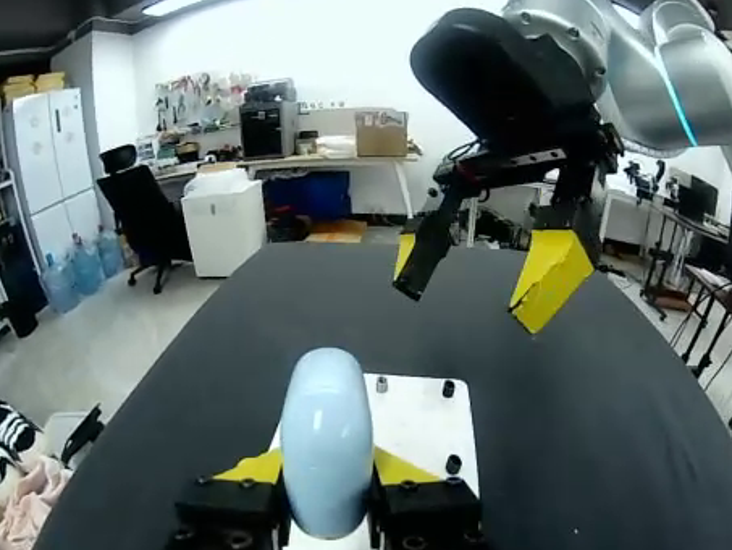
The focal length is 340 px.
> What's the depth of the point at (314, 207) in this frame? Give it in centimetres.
271.3 cm from the camera.
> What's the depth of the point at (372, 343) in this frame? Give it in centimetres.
36.7 cm from the camera.
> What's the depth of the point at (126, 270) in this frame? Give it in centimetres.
253.7 cm from the camera.
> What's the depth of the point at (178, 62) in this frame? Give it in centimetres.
260.3 cm from the camera.
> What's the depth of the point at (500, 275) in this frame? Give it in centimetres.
52.9 cm from the camera.
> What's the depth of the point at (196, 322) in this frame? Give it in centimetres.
40.4 cm from the camera.
